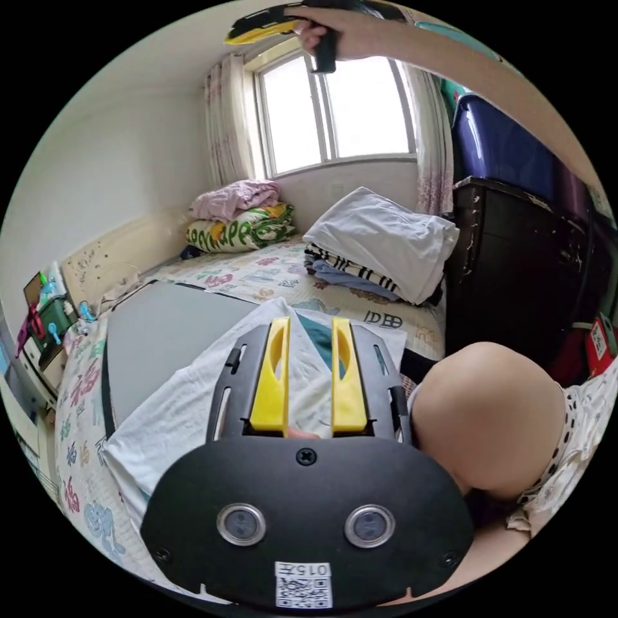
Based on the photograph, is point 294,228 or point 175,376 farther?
point 294,228

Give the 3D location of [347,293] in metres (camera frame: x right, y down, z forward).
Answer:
(0.144, -0.087, 0.698)

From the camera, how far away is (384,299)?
639 mm

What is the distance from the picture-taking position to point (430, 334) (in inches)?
19.49

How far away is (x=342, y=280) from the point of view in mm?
730

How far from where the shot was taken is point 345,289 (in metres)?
0.725

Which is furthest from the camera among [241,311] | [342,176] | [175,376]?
[342,176]

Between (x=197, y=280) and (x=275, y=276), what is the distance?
0.614 m

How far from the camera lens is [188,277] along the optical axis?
1.223 metres

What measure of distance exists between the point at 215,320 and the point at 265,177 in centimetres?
234.6

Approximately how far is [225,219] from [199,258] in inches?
24.64

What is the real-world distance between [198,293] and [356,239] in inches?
31.51

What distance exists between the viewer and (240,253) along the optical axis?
1620mm

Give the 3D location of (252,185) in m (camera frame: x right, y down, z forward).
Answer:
(-0.581, -1.302, 1.492)

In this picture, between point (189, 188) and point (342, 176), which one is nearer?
point (342, 176)

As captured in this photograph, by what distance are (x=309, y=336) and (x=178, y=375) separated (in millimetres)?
350

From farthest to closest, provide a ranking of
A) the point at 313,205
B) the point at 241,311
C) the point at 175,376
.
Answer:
the point at 313,205 > the point at 241,311 > the point at 175,376

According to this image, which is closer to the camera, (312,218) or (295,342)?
(295,342)

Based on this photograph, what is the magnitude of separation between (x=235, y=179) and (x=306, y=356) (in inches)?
103.05

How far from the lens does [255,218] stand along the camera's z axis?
1518mm

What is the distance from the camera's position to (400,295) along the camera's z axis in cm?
58.4

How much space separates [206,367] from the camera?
38.9 centimetres

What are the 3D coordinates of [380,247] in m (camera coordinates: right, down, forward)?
(0.241, -0.233, 0.570)
